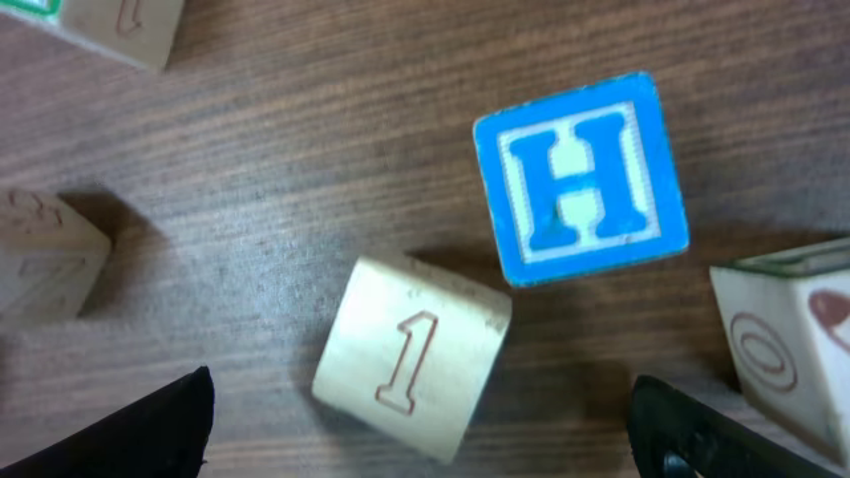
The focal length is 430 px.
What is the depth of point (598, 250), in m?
0.07
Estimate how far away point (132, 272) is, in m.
0.14
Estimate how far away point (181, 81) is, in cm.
13.1
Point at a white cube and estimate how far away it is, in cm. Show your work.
Location: (420, 325)
Edge pixels: (335, 322), (485, 383)
Size in pixels = √((485 - 335)² + (383 - 322)²) = 162 px
Real size ≈ 3.2 cm
Distance from the camera = focal length · real size / size in pixels = 430 · 3.2 / 162 = 8.5 cm
